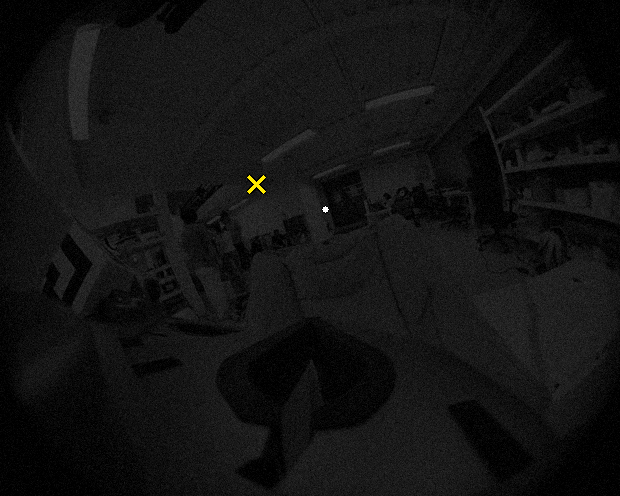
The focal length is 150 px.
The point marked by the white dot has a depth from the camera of 5.17 m.
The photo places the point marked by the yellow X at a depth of 4.23 m.
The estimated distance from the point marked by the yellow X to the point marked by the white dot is 2.51 m.
